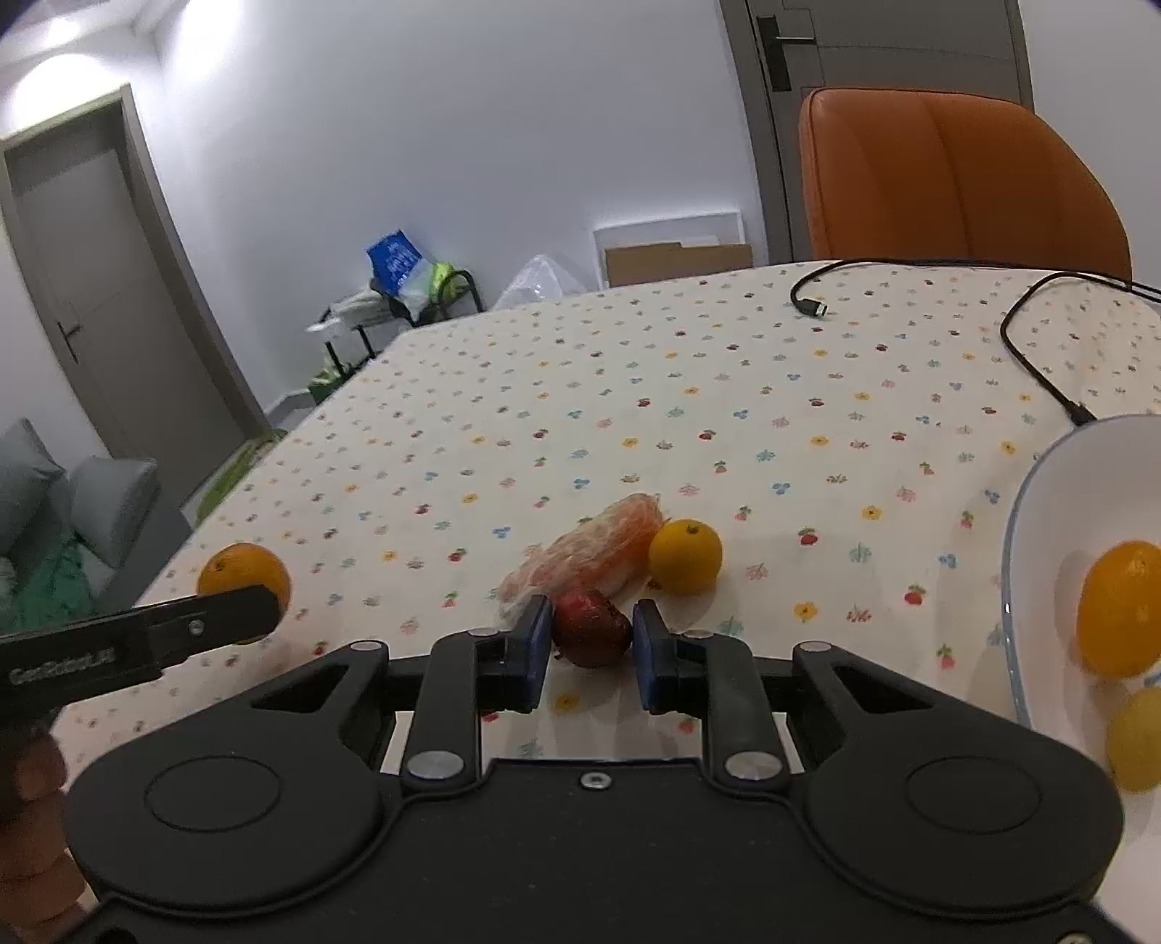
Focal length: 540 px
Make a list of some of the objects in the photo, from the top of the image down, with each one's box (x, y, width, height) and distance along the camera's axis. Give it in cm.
1. brown leather chair: [800, 88, 331, 189], 40.9 cm
2. blue plastic bag: [367, 231, 67, 84], 164.0 cm
3. cardboard box: [605, 243, 148, 44], 153.1 cm
4. clear plastic bag: [492, 254, 94, 56], 150.9 cm
5. clear plastic bag: [498, 493, 166, 126], 17.6 cm
6. yellow fruit: [649, 519, 74, 76], 17.0 cm
7. yellow fruit: [197, 542, 94, 72], 17.3 cm

